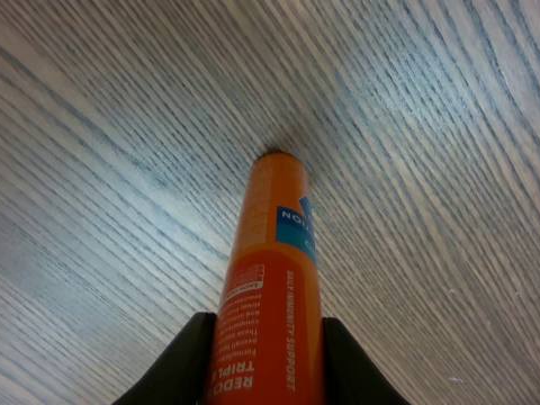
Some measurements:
How distant is the point at (290, 288) from the point at (199, 179)? Measure in mm. No need to be exact. Don't use digits.
Ninety-six millimetres
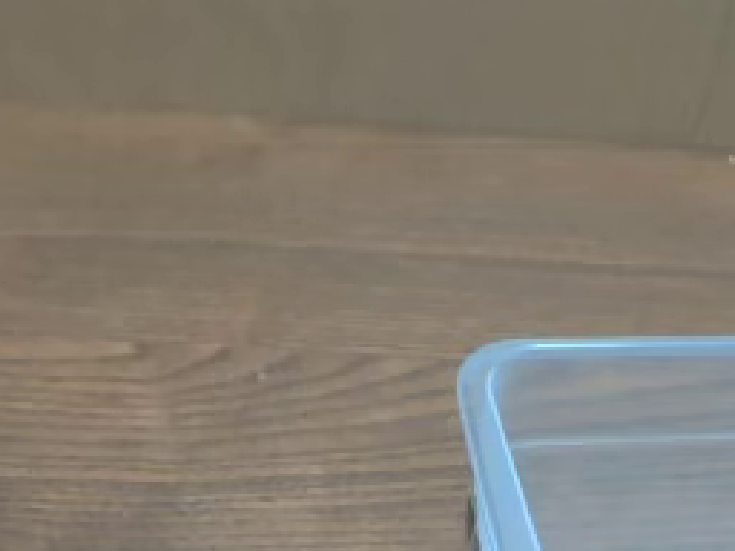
How distant is the point at (245, 383) from the point at (366, 426)? Measure in mm. No need to be exact. Don't use digits.
Fifty-three millimetres
